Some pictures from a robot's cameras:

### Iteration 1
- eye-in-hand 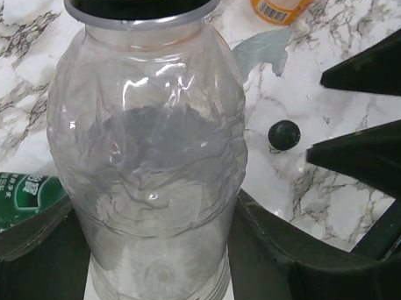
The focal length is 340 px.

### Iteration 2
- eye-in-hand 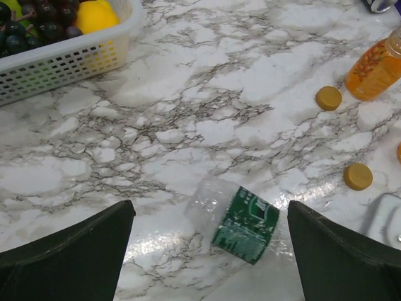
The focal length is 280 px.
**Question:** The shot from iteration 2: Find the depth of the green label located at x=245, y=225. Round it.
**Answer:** 28 cm

